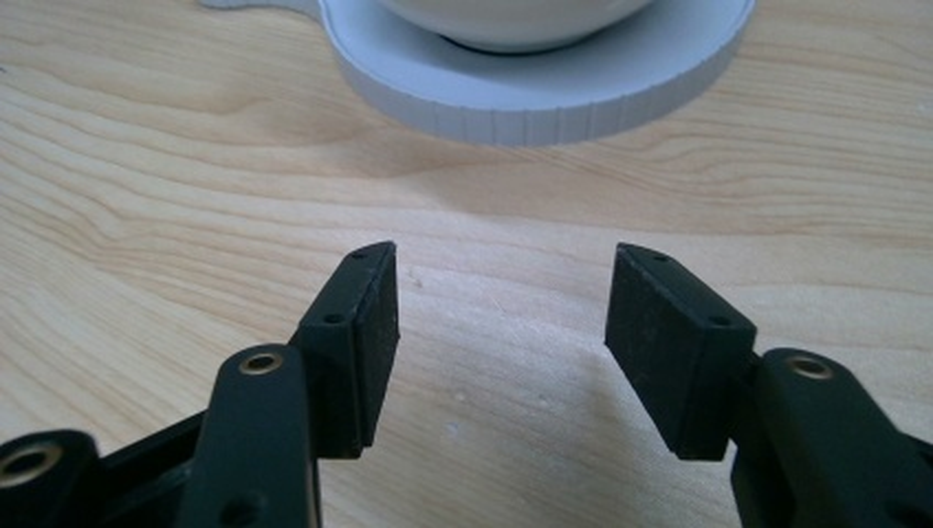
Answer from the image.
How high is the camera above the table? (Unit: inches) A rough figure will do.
5
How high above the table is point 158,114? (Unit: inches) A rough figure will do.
0
